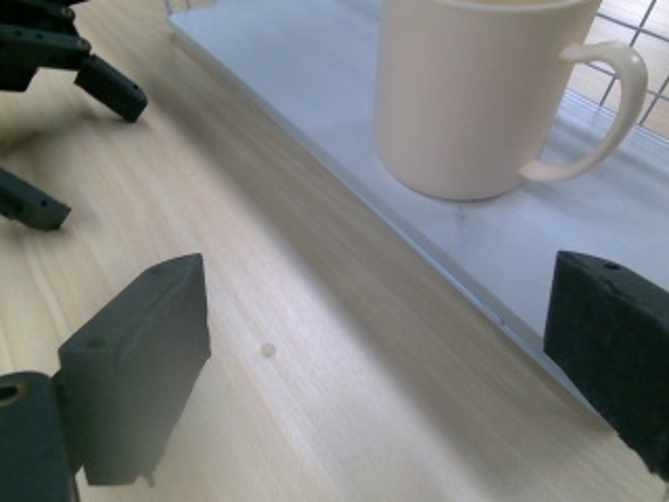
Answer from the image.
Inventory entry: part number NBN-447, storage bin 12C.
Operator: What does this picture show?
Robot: A pale mug stands on a raised white shelf above a light wood-grain surface, with dark gripper fingers at the edges of the view.
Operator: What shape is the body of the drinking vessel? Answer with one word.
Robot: Cylindrical
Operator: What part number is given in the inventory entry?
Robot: NBN-447
Operator: How far apart are the spot at pixel column 366, row 191 and the white shelf at column 314, row 63 in real space, point to point? Give it in centimetres.
Robot: 13 cm
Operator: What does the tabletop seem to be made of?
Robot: It seems to be made of light-coloured wood or a wood-look laminate.
Operator: What's the distance to the mug at column 481, row 95 from the camera position? Give it in centimetres.
Robot: 17 cm
